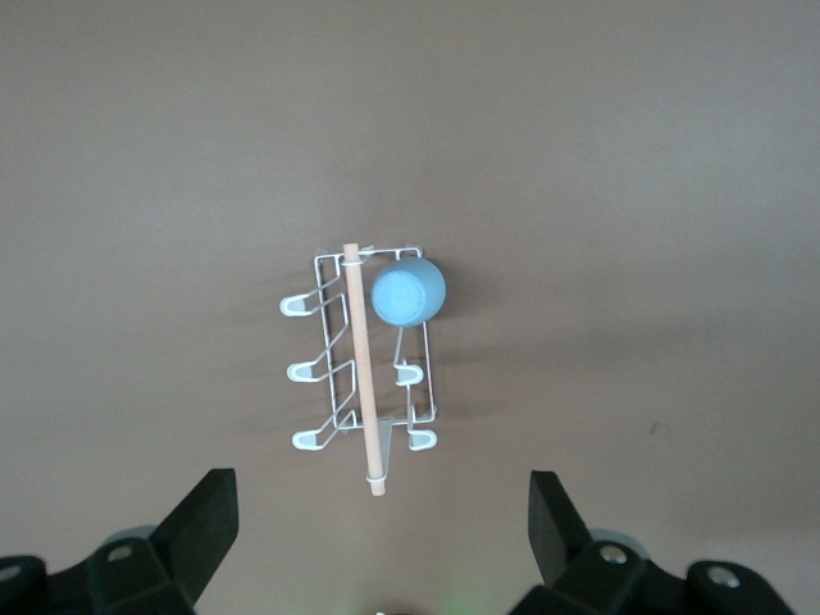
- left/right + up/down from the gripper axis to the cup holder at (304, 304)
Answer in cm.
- left 10 centimetres, then up 4 centimetres
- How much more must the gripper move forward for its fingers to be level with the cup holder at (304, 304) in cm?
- around 33 centimetres
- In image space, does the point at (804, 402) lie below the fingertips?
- no
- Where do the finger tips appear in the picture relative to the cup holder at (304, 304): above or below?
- below
